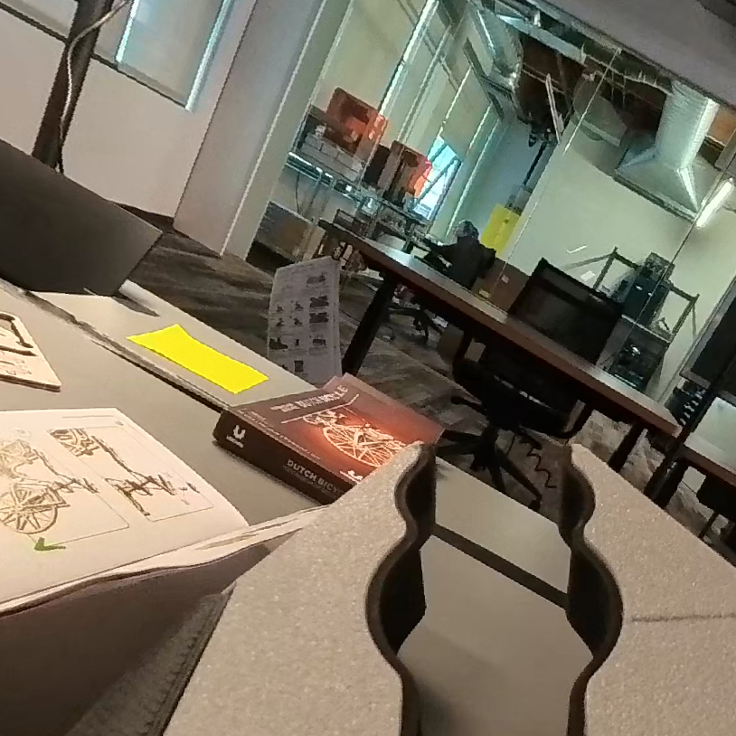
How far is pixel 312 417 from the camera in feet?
1.580

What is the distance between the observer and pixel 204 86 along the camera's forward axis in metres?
5.544

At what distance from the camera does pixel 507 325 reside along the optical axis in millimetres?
2236

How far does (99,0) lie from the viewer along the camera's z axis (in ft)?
2.646

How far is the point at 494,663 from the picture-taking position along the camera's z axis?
1.034ft
